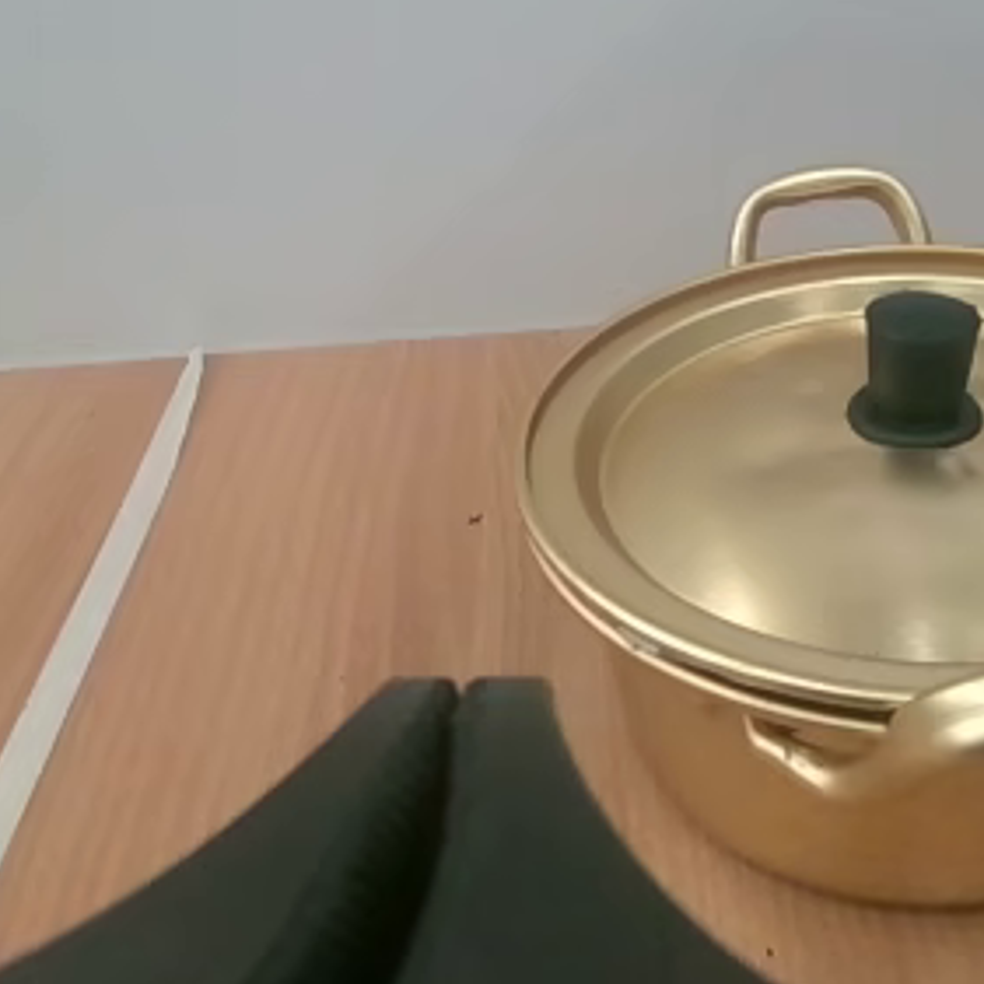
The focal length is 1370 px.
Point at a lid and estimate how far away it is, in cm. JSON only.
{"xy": [866, 477], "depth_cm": 27.0}
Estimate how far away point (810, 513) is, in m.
0.265
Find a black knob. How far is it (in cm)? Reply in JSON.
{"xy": [922, 337], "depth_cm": 26.6}
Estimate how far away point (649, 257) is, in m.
0.487
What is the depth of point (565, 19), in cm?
44.0
